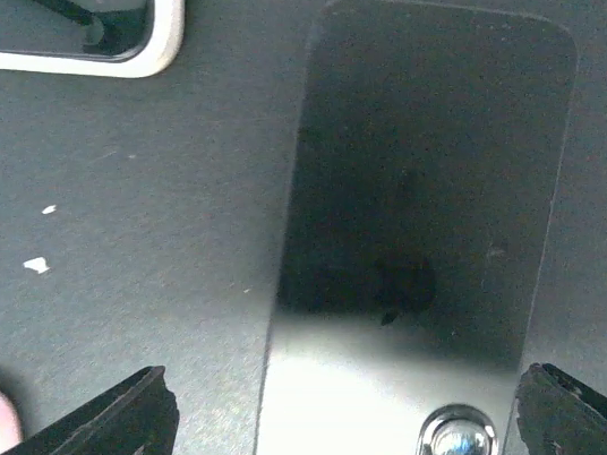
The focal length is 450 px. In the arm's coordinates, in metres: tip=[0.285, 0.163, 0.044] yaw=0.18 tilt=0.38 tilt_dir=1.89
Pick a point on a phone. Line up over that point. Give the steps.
Phone: pixel (433, 127)
Spot straight below the gripper: (352, 345)
Error right in the picture: about 0.022 m
Error up in the picture: about 0.060 m
Picture right, in the arm's axes = (cos(yaw), sin(yaw)) = (cos(0.18), sin(0.18)) = (0.984, 0.179)
Picture up, in the arm's axes = (-sin(yaw), cos(yaw)) = (-0.179, 0.984)
Move = error right * picture right + error up * picture up = 0.022 * (0.984, 0.179) + 0.060 * (-0.179, 0.984) = (0.011, 0.063) m
New position = tip + move = (0.285, 0.163) + (0.011, 0.063) = (0.296, 0.226) m
Length of the move = sqrt(0.011^2 + 0.063^2) = 0.064 m
Lined up before moving (within 0.02 m)? 0.064 >= 0.02, so no
